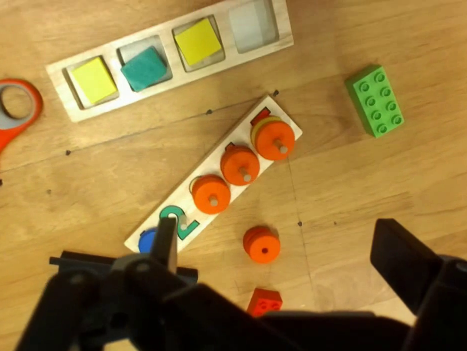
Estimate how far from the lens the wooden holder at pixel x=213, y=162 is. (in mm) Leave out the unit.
367
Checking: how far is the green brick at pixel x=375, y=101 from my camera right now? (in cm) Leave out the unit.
35.1
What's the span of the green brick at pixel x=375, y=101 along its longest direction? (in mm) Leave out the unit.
67
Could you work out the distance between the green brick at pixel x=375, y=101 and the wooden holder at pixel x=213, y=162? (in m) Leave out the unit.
0.166
